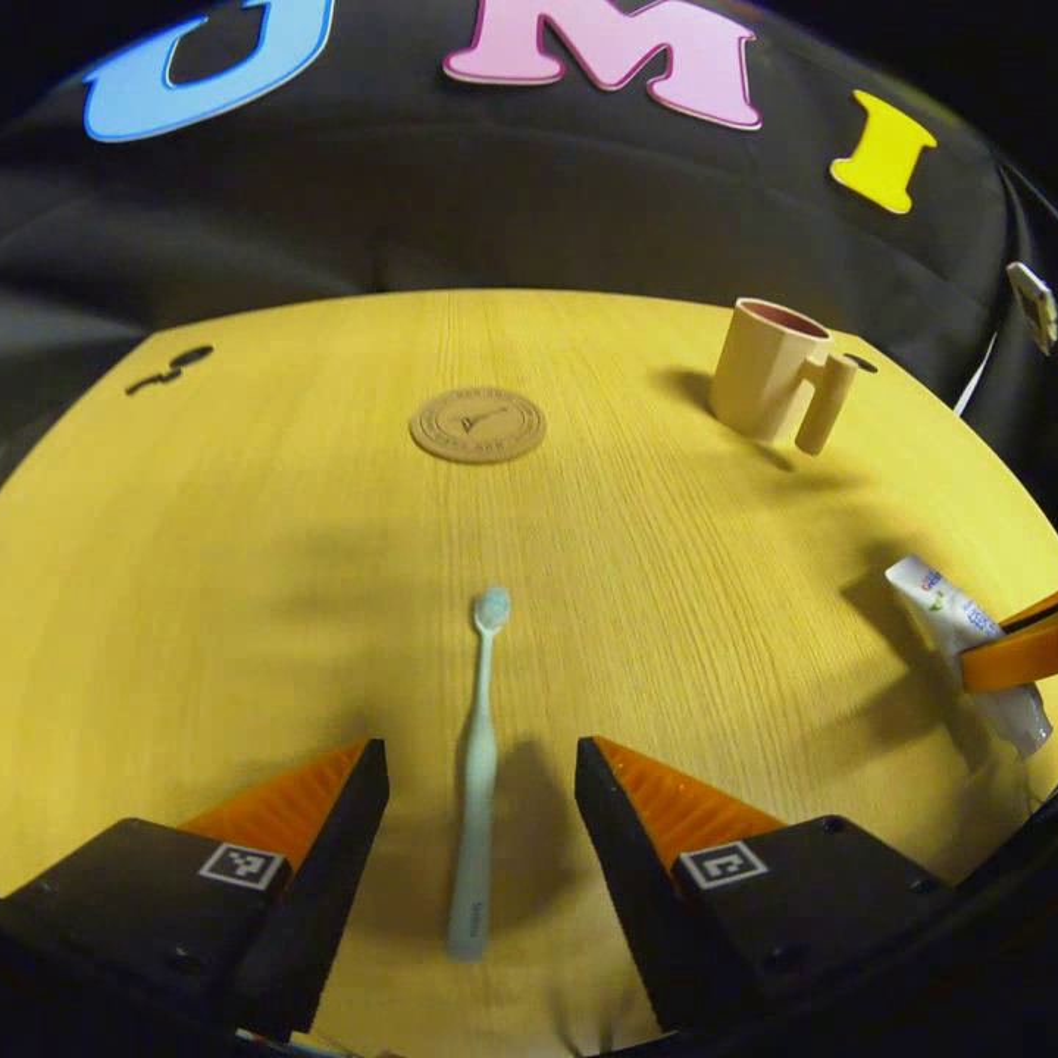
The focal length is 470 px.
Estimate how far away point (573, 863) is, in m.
0.125
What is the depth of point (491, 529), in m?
0.239
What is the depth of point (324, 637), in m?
0.191
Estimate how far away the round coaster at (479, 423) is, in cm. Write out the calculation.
True size ≈ 9.2 cm
Opposite edges: (409, 426), (545, 426)
Apparent size = 545 - 409 = 136 px
Distance = focal length · true size / apparent size = 470 · 9.2 / 136 = 31.8 cm
